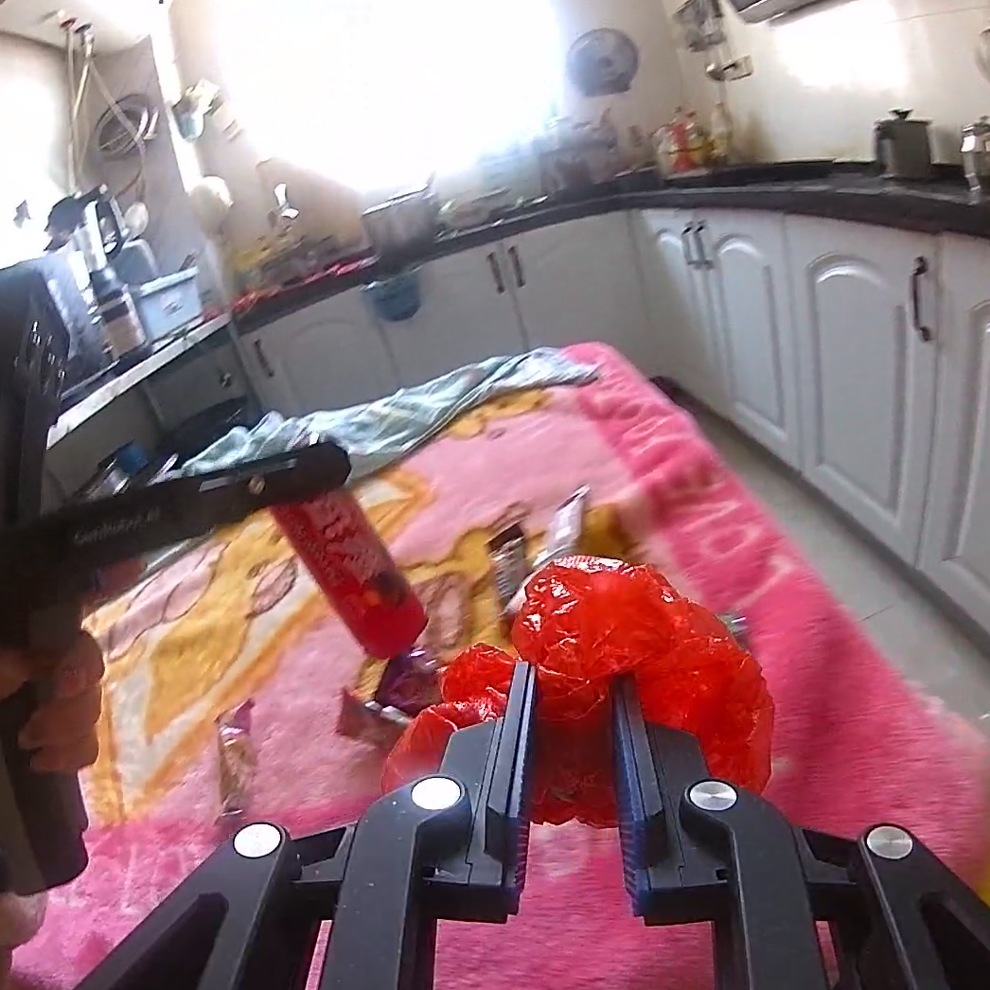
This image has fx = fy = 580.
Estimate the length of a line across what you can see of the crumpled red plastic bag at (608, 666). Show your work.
True size ≈ 6.1 cm
Endpoints: (564, 823), (638, 563)
Size in pixels = √((638 − 564)² + (823 − 563)²) = 270 px
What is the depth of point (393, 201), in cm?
147.3
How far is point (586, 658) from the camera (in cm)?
11.5
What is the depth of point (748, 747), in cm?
12.0
